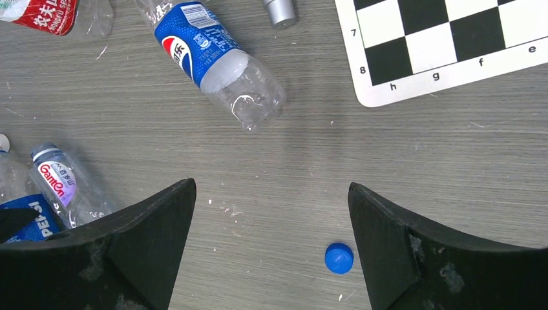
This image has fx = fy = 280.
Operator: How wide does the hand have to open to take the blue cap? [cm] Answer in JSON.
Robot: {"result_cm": 3.0}
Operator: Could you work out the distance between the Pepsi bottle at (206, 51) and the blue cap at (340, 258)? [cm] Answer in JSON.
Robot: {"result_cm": 24.5}
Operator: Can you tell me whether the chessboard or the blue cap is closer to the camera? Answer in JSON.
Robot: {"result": "chessboard"}
